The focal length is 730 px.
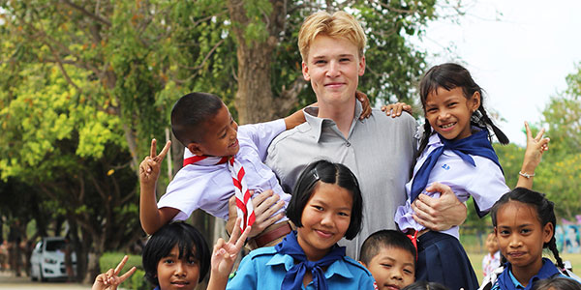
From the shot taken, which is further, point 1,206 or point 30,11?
point 1,206

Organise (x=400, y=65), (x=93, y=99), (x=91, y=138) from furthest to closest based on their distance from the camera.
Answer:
(x=91, y=138)
(x=93, y=99)
(x=400, y=65)

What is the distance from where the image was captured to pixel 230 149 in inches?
145

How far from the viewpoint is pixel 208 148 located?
3627 millimetres

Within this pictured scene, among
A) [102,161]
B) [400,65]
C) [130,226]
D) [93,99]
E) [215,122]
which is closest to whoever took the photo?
[215,122]

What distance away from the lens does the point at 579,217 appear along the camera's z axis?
5044 centimetres

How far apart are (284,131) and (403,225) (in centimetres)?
90

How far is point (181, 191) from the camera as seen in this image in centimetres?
365

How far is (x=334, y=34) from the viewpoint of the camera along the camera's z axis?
3.80 meters

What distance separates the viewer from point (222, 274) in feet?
9.76

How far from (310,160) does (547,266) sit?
4.25 ft

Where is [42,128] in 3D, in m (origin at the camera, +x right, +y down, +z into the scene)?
(-7.04, -0.48, 20.58)

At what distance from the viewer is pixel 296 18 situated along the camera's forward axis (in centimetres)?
1214

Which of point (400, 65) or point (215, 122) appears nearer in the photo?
point (215, 122)

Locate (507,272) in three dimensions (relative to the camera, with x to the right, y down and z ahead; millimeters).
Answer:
(1038, 608, 3467)

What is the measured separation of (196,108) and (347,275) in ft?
3.69

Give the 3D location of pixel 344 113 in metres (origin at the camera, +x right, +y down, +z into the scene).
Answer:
(0.30, -0.17, 4.01)

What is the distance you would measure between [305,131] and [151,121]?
10.1 metres

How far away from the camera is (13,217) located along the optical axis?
36031 millimetres

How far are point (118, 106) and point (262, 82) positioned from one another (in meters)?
6.26

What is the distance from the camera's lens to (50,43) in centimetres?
1619

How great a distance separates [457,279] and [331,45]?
1359mm
